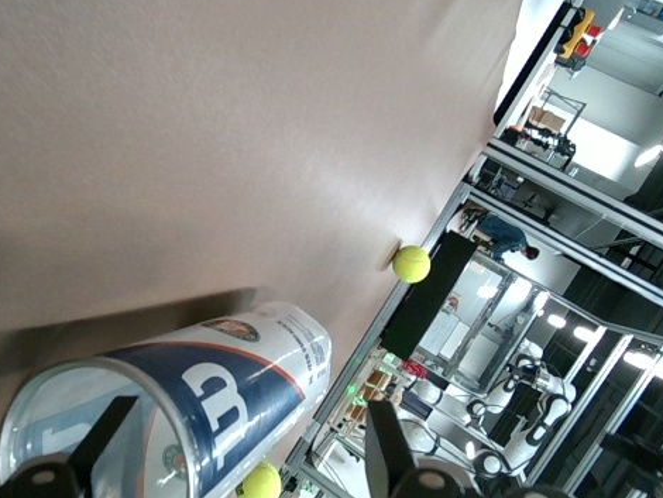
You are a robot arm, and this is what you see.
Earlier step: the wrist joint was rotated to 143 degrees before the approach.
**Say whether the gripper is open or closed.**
It is open

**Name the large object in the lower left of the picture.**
A clear-ended can with a blue and white label

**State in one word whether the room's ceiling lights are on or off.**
On

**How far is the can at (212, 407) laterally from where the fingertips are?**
Something like 0.7 inches to the left.

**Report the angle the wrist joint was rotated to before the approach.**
143 degrees

